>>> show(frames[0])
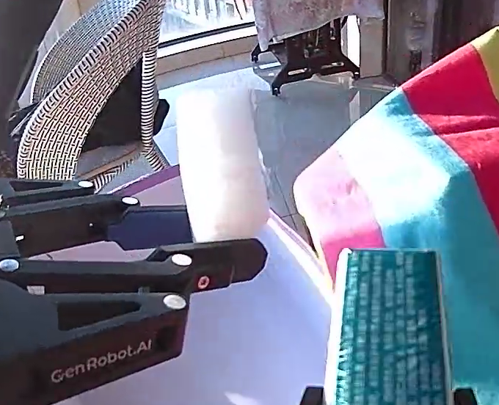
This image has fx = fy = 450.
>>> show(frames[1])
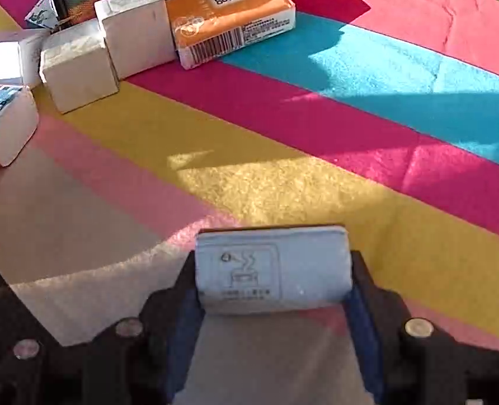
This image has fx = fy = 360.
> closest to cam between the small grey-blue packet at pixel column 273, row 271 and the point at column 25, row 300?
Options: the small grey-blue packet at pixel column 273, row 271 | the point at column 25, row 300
the small grey-blue packet at pixel column 273, row 271
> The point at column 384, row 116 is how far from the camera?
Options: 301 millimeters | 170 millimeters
170 millimeters
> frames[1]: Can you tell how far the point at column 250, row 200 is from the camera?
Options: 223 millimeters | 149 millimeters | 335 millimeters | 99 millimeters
149 millimeters
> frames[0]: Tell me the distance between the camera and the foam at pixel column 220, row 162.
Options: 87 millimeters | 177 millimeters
177 millimeters
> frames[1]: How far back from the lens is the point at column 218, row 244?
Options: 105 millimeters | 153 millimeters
105 millimeters
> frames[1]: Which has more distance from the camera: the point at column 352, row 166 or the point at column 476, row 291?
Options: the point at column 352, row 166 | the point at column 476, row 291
the point at column 352, row 166
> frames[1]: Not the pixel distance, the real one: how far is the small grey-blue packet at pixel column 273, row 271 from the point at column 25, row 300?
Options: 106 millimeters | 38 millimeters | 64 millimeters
106 millimeters
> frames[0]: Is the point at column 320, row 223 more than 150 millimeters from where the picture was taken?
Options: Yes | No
Yes
